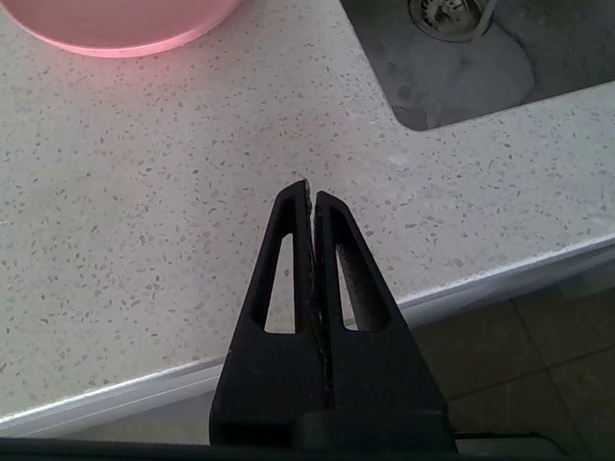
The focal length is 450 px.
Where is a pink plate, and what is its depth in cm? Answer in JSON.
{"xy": [110, 9], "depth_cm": 33.4}
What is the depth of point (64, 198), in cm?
28.1
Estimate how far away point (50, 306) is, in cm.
25.8
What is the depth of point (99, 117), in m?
0.302
